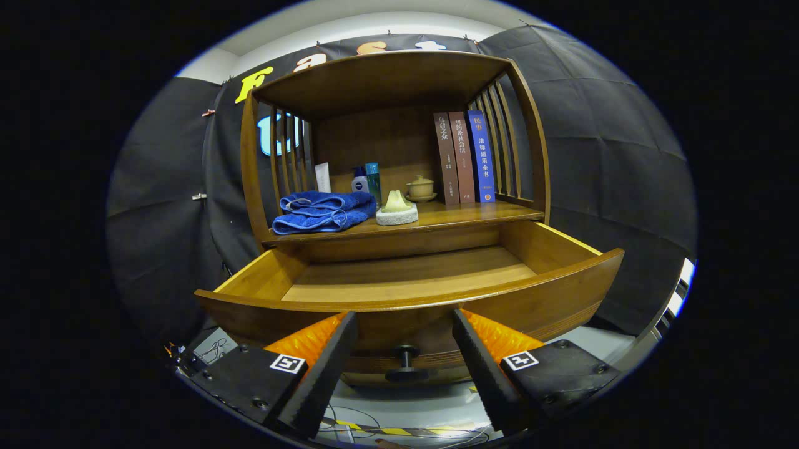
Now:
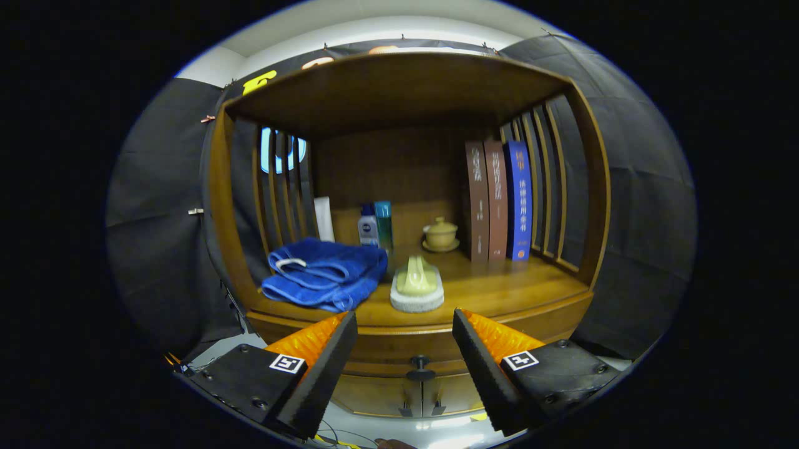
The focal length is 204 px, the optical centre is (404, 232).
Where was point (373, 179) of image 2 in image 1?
[364, 149]
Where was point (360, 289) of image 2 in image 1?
[353, 215]
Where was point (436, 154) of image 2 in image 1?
[415, 127]
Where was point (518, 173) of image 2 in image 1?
[477, 133]
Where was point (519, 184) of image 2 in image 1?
[479, 141]
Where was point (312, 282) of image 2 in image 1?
[315, 212]
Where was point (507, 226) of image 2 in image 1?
[473, 174]
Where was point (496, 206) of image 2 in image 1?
[462, 159]
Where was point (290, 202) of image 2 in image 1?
[297, 169]
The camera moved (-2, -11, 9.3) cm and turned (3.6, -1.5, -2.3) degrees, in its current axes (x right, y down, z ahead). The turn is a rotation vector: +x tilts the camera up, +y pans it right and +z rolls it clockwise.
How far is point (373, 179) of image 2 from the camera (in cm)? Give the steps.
In image 1: (364, 149)
Lens distortion: too large to triangulate
Depth by eye ≈ 51.3 cm
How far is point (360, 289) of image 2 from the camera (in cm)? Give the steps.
In image 1: (353, 215)
Lens distortion: too large to triangulate
Depth by eye ≈ 27.5 cm
